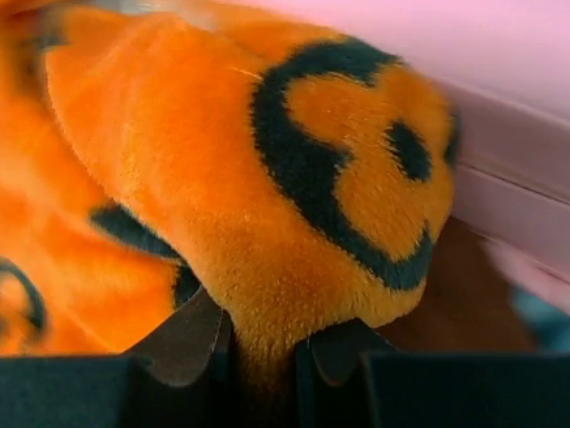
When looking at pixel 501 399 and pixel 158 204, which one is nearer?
pixel 501 399

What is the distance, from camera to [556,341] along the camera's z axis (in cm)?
18.4

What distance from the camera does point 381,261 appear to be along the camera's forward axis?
0.092 m

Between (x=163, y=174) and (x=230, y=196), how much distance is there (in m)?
0.018

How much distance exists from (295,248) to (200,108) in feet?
0.131

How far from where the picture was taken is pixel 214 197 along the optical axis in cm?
9.6

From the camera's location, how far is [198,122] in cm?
10.6

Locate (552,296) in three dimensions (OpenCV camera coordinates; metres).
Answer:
(0.093, 0.029, 0.181)

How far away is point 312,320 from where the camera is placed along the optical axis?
8.9 cm

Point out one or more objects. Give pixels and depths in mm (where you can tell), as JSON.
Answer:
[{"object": "pink case", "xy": [526, 12]}, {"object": "fabric", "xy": [265, 195], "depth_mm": 94}]

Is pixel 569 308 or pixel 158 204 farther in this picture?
pixel 569 308

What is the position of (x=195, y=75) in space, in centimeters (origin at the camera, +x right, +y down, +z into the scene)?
(-2.0, -3.2, 11.4)

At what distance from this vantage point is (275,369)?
0.084 meters

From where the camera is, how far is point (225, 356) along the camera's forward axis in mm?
77

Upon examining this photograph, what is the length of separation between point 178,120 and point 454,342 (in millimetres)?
128

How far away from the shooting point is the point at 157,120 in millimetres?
111

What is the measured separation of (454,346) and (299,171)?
11.5 centimetres

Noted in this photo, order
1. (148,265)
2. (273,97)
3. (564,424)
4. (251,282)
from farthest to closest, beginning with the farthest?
(148,265) → (273,97) → (251,282) → (564,424)
